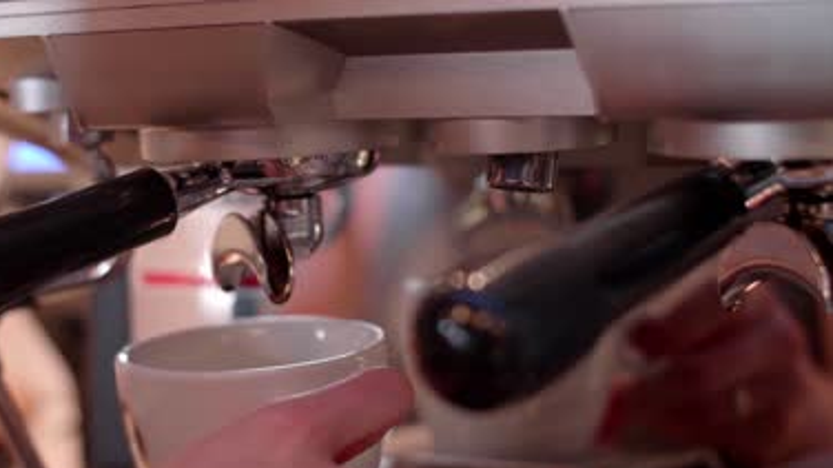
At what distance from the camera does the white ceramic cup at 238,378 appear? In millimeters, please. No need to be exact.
645 mm
